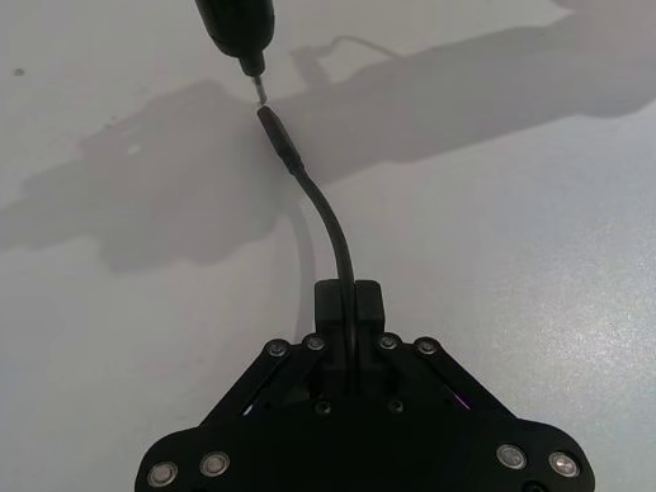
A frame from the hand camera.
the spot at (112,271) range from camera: 20 cm
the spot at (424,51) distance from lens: 26 cm
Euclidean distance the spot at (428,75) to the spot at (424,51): 2 cm
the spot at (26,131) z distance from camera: 24 cm
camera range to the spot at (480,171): 22 cm
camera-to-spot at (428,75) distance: 25 cm
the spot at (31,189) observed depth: 22 cm
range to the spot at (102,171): 23 cm
